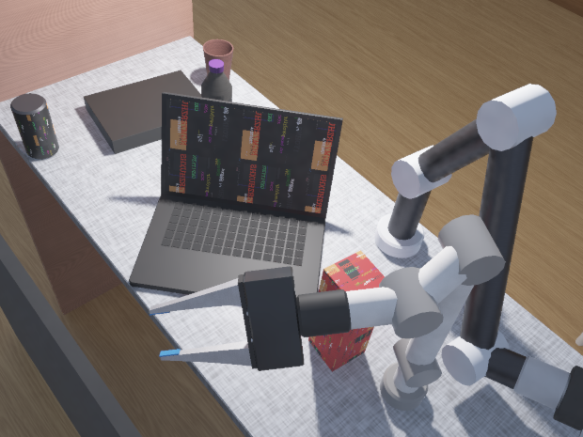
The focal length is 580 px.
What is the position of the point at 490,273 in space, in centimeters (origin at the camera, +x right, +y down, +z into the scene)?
(22.3, 6.1, 65.0)

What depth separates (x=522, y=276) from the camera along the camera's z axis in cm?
221.3

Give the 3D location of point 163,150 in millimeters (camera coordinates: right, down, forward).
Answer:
(-246, -129, 1122)

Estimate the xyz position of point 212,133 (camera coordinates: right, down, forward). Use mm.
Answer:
(-149, -158, 1098)

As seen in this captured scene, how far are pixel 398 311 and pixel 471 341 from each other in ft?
1.01

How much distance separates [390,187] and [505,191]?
168.1 cm

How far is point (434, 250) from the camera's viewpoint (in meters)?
1.14

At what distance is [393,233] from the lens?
43.48 inches

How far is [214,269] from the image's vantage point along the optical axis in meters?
1.05

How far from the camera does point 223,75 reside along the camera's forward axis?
3.925 feet

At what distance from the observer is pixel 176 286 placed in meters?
1.02

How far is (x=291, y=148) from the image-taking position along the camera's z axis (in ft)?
3.60

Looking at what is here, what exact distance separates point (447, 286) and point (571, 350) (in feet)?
1.71

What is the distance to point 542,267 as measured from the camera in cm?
225.2

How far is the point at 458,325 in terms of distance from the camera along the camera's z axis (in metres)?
1.03

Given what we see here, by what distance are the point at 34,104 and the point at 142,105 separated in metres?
0.23

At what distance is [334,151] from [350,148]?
154.9 cm
